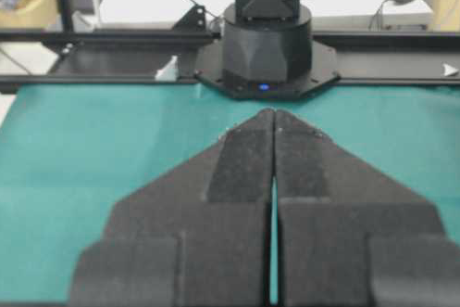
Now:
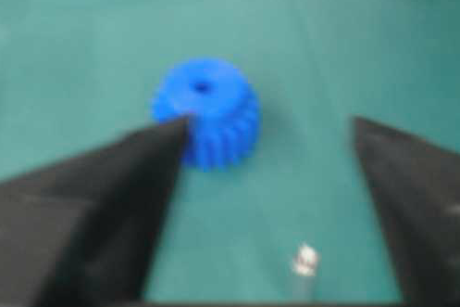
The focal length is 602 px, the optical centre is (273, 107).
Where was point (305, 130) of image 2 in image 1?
out of view
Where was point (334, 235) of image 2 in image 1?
out of view
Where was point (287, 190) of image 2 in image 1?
out of view
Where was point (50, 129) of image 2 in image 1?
hidden
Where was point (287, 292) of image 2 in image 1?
out of view
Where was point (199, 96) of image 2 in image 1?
hidden
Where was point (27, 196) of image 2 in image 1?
on the gripper
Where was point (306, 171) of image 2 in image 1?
out of view
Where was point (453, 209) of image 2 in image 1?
on the gripper
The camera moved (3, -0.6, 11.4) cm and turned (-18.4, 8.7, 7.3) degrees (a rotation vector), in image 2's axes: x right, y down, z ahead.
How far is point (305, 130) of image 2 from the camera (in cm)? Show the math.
Match in image 1: out of view, so can't triangulate
Depth ≈ 39.6 cm
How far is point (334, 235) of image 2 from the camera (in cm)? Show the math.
Match in image 1: out of view, so can't triangulate
Depth ≈ 34.1 cm
